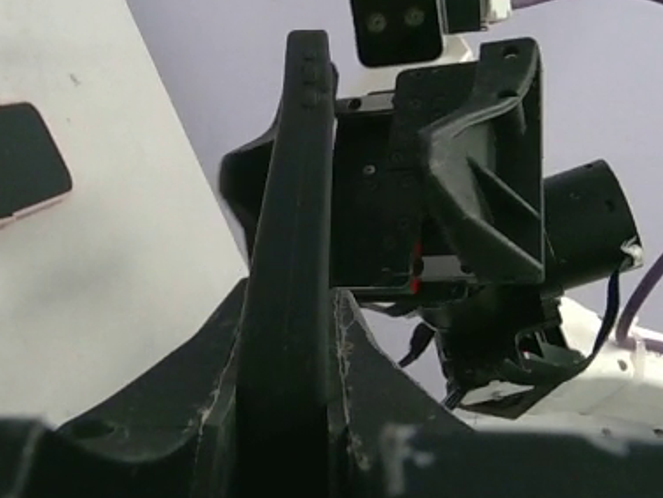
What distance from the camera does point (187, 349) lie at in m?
0.105

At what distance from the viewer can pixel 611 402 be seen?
439mm

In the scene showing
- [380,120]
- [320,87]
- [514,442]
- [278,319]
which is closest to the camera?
[514,442]

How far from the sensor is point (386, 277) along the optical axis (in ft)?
0.844

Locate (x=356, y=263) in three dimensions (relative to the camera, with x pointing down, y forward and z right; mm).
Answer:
(5, 263, 9)

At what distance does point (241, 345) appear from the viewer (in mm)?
95

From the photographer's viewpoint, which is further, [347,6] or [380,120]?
[347,6]

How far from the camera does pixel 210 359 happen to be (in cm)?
10.1

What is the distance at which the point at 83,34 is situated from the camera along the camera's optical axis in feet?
2.034

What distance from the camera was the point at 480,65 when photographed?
267 mm

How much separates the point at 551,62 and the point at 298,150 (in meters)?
0.690

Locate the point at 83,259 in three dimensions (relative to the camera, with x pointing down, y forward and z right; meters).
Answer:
(0.007, 0.498, -0.179)

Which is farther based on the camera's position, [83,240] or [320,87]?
[83,240]

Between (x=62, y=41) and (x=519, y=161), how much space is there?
1.520 ft

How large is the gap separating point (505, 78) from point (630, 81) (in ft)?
1.870

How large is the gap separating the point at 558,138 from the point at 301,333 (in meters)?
0.736

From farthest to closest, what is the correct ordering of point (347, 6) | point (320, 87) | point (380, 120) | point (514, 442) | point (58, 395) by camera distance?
point (347, 6) > point (58, 395) > point (380, 120) > point (320, 87) > point (514, 442)

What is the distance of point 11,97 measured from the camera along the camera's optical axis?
0.484 metres

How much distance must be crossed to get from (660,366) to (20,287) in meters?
0.402

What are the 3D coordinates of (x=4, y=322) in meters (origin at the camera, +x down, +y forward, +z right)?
(0.043, 0.402, -0.191)

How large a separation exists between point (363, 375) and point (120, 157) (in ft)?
1.802

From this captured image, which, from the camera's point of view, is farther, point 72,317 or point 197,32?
point 197,32

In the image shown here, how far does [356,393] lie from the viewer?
8.8 cm
